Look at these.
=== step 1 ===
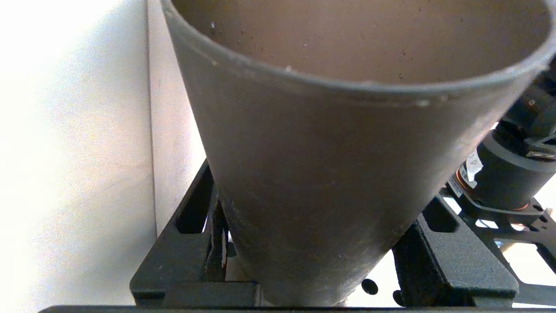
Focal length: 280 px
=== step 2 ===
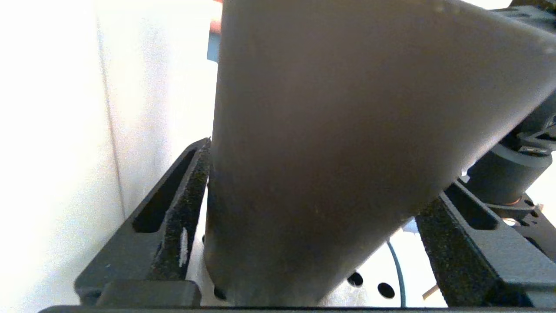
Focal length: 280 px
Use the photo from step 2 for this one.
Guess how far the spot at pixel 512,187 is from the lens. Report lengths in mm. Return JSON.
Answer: {"answer_mm": 329}
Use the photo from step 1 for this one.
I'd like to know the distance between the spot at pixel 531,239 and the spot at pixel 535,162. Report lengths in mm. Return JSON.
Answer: {"answer_mm": 96}
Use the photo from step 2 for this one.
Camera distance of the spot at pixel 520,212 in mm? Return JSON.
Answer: {"answer_mm": 348}
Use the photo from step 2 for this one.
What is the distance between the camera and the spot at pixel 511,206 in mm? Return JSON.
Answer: {"answer_mm": 348}
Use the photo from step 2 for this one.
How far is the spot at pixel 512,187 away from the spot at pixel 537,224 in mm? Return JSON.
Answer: {"answer_mm": 78}
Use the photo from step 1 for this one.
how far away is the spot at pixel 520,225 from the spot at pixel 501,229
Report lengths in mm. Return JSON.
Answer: {"answer_mm": 34}
